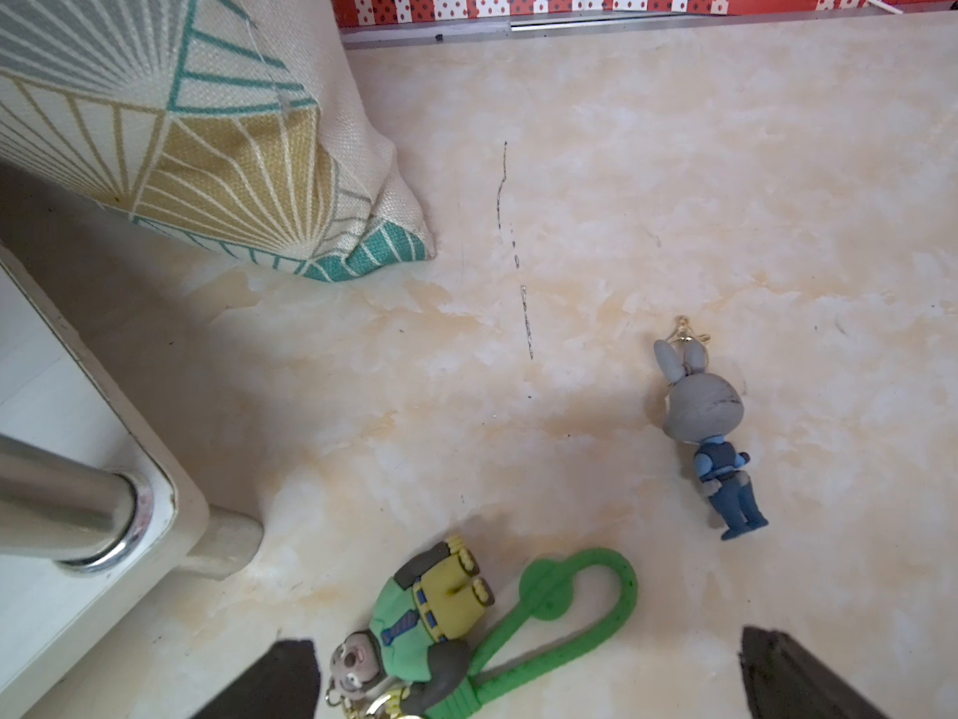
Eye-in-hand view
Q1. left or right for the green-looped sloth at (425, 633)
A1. left

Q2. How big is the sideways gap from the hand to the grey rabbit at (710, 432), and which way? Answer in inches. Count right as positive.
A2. 3.0

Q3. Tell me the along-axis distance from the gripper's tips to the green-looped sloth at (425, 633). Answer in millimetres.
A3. 57

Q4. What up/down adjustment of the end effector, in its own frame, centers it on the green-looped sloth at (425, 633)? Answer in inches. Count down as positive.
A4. 2.3

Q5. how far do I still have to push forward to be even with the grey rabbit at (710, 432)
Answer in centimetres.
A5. 11.0

